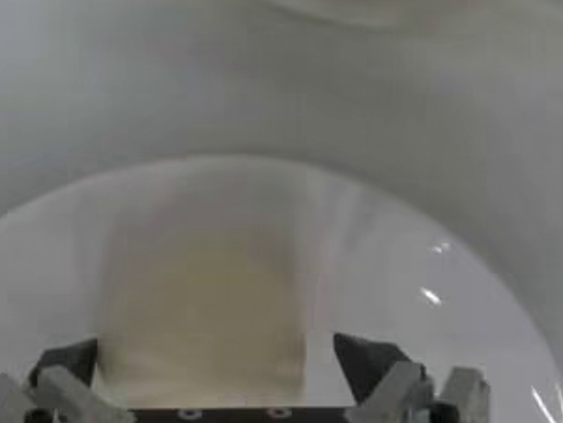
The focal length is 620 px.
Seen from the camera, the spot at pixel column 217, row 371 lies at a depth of 9 in.
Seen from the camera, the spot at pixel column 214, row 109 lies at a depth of 10 in.
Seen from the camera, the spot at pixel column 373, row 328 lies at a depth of 10 in.
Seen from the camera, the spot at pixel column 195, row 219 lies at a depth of 9 in.
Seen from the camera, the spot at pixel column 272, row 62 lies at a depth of 10 in.
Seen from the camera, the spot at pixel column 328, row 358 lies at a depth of 10 in.
